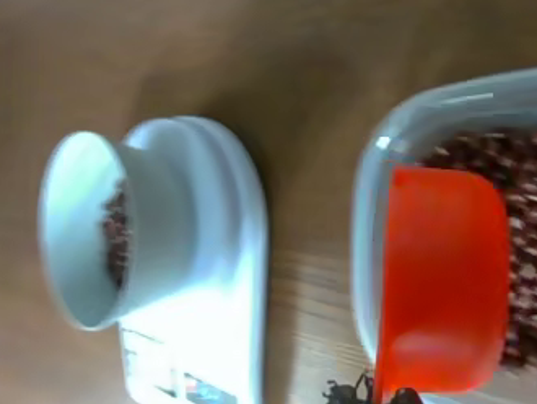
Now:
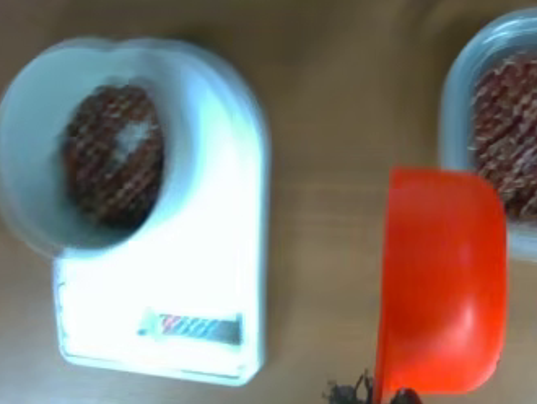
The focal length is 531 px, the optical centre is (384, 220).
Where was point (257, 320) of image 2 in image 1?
[255, 401]
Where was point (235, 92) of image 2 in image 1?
[236, 163]
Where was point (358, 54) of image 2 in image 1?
[358, 117]
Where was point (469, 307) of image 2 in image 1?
moved
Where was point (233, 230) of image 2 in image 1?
[232, 306]
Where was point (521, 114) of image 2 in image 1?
hidden
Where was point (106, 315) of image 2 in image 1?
[150, 368]
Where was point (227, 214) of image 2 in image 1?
[223, 290]
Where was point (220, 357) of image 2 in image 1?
out of view
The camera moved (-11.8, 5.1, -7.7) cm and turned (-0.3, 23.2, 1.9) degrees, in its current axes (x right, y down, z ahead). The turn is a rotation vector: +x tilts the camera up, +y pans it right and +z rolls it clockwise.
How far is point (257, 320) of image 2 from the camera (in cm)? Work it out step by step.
Match in image 1: (255, 401)
Lens distortion: small
With the camera's turn undone = (255, 401) rotated by (0.3, -23.2, -1.9) degrees = (-5, 445)
Shift in x = -5 - 257 = -262 px
Pixels from centre = -5 - 384 = -389 px
Depth = (focal length · move right - pixels from centre · move ahead) / shift = (531 · (-11.8) - (-389) · (-7.7)) / (-262) = (-6265.8 - 2995.3) / (-262) = -9261.1 / (-262) = 35.3 cm
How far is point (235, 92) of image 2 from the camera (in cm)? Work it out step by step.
Match in image 1: (236, 163)
Lens distortion: small
With the camera's turn undone = (236, 163) rotated by (0.3, -23.2, -1.9) degrees = (-45, 157)
Shift in x = -45 - 235 = -280 px
Pixels from centre = -45 - 384 = -429 px
Depth = (focal length · move right - pixels from centre · move ahead) / shift = (531 · (-11.8) - (-429) · (-7.7)) / (-280) = (-6265.8 - 3303.3) / (-280) = -9569.1 / (-280) = 34.2 cm
